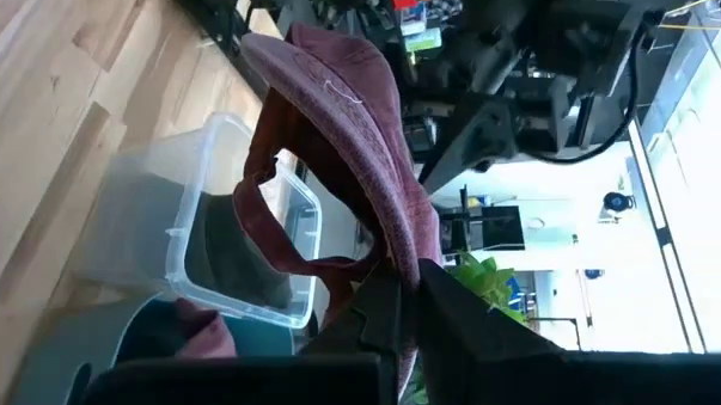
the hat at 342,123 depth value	3.5 inches
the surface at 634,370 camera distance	1.3 inches
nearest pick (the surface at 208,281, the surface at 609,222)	the surface at 208,281
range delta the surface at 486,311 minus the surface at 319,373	1.5 inches
